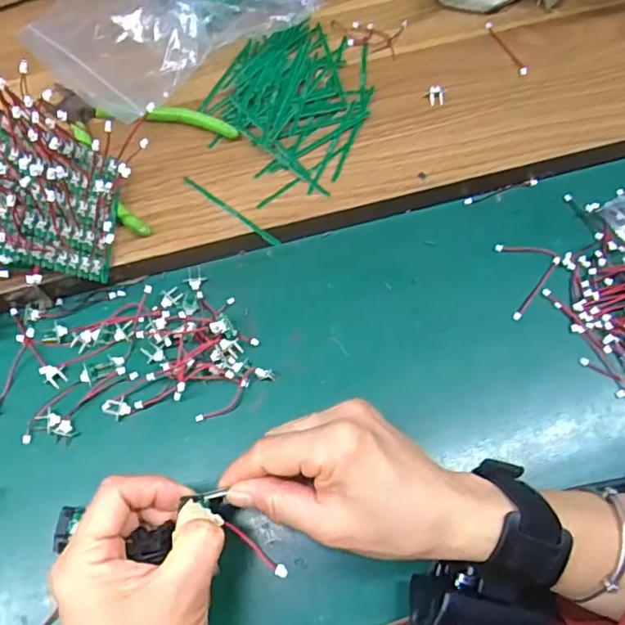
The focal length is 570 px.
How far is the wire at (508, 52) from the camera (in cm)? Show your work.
Edge pixels: (487, 21), (526, 75)
Real span ≈ 5.1 cm
Span in the image = √((526 − 487)² + (75 − 21)²) = 67 px
Distance = focal length × real span / span in the image = 570 × 5.1 / 67 = 43.4 cm
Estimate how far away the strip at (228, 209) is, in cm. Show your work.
Edge pixels: (185, 177), (278, 245)
Real span ≈ 8.0 cm
Span in the image = √((278 − 185)² + (245 − 177)²) = 115 px
Distance = focal length × real span / span in the image = 570 × 8.0 / 115 = 39.7 cm
